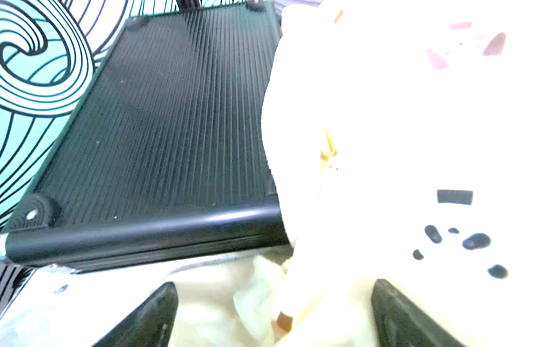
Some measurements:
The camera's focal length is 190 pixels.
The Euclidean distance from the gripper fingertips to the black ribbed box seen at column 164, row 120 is 14 cm.
